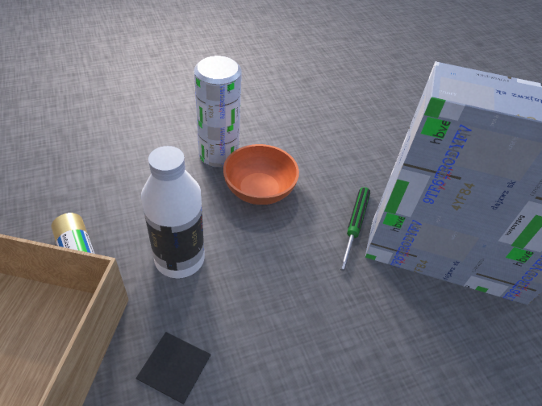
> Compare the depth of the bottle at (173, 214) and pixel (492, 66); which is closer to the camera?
The bottle at (173, 214)
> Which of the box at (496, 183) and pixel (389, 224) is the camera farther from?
Pixel (389, 224)
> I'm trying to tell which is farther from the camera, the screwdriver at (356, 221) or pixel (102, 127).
Pixel (102, 127)
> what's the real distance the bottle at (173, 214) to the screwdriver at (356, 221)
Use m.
About 0.226 m
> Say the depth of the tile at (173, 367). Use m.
About 0.412 m
